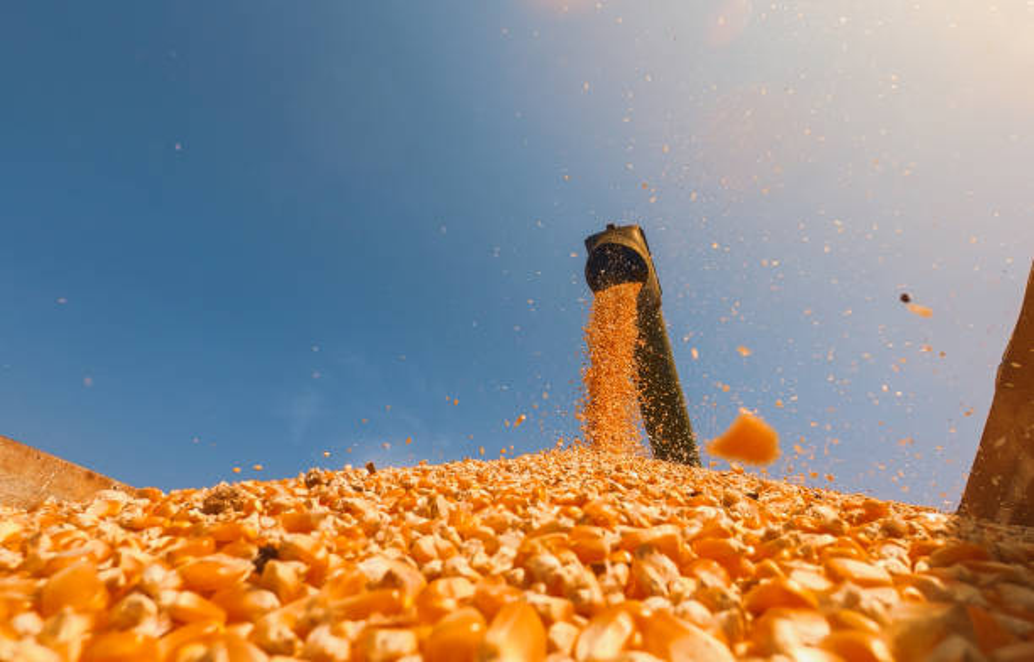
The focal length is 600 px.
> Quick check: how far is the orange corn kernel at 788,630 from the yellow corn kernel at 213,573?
8.6 cm
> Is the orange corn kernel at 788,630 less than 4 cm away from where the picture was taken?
nope
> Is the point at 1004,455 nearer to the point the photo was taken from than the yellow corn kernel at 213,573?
nope
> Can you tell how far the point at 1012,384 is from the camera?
12.8 cm
